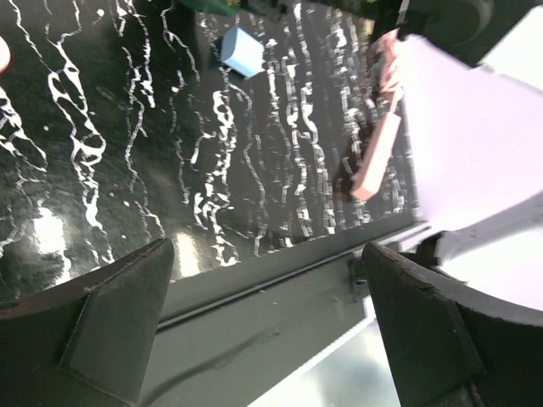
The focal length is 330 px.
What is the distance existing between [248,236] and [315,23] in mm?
388

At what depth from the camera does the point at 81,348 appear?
0.077 m

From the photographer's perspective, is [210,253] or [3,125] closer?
[3,125]

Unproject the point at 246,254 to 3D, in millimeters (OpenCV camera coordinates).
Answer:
(-32, 58, 399)

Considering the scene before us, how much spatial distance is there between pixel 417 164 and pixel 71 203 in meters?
0.773

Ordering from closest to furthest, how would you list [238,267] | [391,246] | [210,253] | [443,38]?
[443,38], [210,253], [238,267], [391,246]

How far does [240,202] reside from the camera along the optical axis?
39.9 centimetres

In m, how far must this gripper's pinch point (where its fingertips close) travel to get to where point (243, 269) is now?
0.255

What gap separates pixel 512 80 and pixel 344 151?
1.410ft

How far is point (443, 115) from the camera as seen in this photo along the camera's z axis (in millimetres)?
781

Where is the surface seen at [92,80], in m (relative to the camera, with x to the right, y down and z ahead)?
(-0.158, -0.111, 0.288)

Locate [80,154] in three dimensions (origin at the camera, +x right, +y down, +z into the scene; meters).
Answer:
(-0.162, -0.044, 0.276)

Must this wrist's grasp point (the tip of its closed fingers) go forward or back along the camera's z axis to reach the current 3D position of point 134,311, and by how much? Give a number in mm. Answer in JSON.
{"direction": "back", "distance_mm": 42}

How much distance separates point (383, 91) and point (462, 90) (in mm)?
210

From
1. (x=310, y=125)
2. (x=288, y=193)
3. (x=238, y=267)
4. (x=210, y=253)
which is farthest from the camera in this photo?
(x=310, y=125)

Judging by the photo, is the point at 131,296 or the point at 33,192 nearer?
the point at 131,296

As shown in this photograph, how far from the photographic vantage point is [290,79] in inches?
19.27

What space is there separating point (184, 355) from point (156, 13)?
0.349m

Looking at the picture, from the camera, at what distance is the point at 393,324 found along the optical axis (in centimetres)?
11.5

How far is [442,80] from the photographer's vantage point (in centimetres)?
77.0

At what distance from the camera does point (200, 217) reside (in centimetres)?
35.6

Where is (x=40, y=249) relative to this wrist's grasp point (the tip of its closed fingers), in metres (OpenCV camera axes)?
(-0.176, 0.014, 0.101)

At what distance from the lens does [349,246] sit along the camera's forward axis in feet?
1.895

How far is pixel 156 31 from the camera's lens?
0.337 meters

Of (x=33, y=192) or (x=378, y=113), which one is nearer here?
(x=33, y=192)

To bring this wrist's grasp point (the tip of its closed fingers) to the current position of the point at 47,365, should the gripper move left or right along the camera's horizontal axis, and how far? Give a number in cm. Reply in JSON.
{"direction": "left", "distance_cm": 4.3}

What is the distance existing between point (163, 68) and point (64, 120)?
0.116 meters
